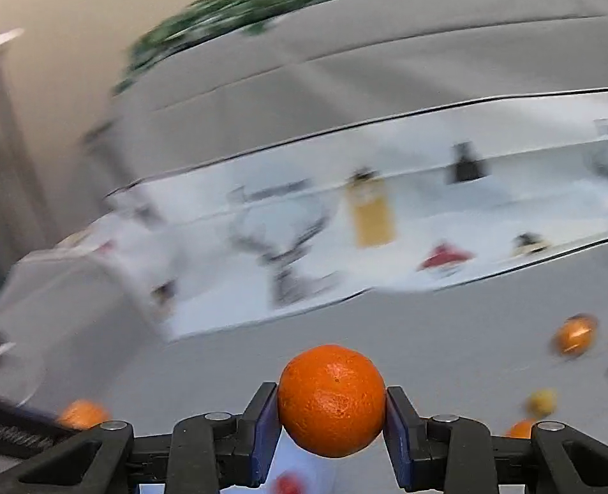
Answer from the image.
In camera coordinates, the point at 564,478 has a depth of 6.4 cm.
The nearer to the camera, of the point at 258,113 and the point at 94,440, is the point at 94,440.
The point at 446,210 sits 73.5 cm from the camera.
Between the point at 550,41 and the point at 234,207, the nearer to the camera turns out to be the point at 550,41.
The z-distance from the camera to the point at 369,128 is 73.2 cm.
